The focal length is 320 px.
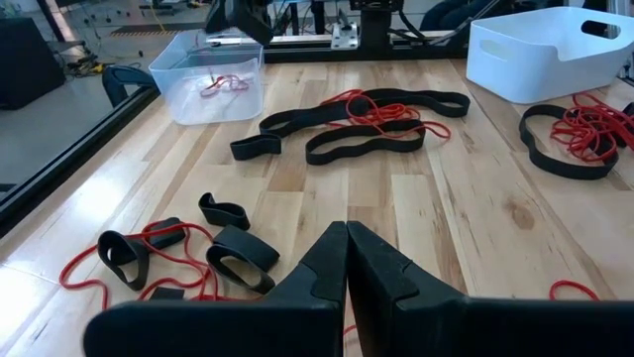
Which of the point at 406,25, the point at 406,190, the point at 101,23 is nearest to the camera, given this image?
the point at 406,190

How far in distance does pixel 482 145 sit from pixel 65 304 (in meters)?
0.42

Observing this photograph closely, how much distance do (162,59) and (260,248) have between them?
353 millimetres

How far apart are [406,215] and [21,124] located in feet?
10.39

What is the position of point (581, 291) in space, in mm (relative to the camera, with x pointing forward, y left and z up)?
(222, -183, -77)

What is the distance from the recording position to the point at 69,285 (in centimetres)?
24.8

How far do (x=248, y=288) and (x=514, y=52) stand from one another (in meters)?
0.42

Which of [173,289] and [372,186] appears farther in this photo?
[372,186]

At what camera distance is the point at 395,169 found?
342 mm

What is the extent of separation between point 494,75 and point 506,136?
0.12 m

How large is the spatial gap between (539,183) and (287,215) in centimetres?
24.6

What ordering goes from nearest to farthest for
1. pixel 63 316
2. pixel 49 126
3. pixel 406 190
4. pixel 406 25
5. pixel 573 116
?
pixel 63 316, pixel 406 190, pixel 573 116, pixel 406 25, pixel 49 126

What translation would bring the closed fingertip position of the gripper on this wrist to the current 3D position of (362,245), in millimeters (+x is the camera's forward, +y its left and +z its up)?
(-25, -1, 2)

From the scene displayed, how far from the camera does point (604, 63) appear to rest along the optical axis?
0.43 metres

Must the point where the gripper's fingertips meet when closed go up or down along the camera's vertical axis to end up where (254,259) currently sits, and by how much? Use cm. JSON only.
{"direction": "down", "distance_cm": 4.0}

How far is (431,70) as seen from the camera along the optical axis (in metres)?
0.55

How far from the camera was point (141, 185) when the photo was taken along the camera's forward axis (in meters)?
0.34

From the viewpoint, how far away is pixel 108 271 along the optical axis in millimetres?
258

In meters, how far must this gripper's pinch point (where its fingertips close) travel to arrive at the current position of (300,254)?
0.16

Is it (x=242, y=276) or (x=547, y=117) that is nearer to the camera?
(x=242, y=276)

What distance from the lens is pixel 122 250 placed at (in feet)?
0.83

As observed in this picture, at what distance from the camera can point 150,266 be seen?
0.848 feet

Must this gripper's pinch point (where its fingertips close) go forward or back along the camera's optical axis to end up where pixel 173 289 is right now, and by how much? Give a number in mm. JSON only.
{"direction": "forward", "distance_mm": 123}

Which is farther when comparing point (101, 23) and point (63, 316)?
point (101, 23)

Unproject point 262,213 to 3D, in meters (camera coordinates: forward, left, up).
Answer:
(0.300, 0.053, -0.030)

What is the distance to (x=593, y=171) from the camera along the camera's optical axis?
0.30 meters

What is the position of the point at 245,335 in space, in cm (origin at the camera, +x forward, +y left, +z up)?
(3.5, 0.8, -1.7)
